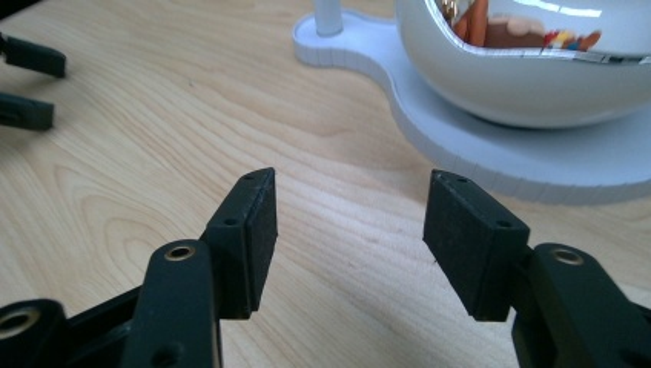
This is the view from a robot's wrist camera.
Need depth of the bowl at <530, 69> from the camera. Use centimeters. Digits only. 11.6
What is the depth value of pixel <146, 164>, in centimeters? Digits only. 21.3
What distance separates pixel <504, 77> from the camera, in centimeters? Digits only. 12.3
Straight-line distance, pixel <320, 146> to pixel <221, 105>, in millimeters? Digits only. 87
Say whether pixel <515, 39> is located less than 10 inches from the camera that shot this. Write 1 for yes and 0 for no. 1
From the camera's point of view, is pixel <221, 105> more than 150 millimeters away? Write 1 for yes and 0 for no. 1
